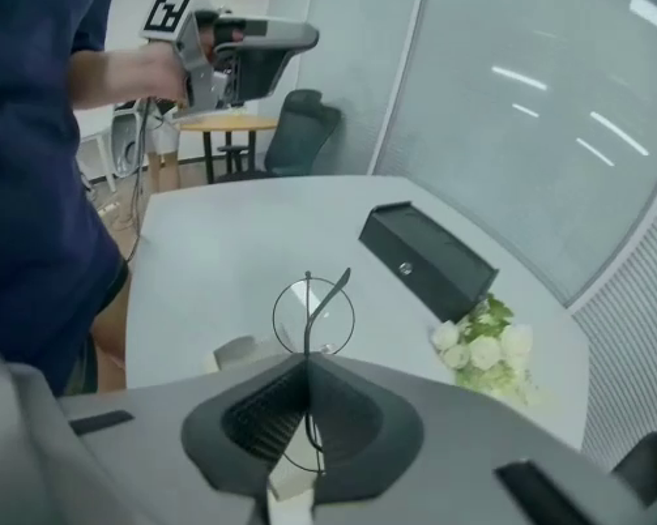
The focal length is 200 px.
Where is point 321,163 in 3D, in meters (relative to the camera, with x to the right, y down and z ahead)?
(-0.039, -0.750, 1.406)

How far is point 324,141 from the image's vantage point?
116.6 centimetres

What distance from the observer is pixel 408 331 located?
290 millimetres

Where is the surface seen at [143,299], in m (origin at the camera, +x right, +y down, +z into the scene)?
(-0.266, 0.057, 0.213)

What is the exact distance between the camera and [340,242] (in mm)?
404

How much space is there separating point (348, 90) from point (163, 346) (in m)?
1.442

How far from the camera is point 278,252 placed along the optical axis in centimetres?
34.5

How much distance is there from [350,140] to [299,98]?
0.446 metres

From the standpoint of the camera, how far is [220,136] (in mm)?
2106

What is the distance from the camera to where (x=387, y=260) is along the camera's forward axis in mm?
376

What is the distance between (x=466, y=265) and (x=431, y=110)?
0.782 meters

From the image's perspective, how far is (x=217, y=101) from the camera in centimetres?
16.0

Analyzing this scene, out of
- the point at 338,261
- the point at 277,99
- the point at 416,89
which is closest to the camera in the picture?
the point at 338,261

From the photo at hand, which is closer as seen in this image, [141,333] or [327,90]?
[141,333]

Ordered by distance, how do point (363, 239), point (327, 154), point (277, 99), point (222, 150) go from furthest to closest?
1. point (277, 99)
2. point (327, 154)
3. point (222, 150)
4. point (363, 239)

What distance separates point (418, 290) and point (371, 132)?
1005 mm

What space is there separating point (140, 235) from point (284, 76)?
2058 mm

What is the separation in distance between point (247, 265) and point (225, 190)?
286mm

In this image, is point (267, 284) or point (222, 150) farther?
point (222, 150)

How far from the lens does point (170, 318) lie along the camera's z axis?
0.694 feet

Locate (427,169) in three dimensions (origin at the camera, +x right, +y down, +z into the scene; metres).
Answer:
(0.457, -0.417, 0.810)

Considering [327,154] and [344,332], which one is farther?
[327,154]

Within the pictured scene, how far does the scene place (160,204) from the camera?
1.204 feet
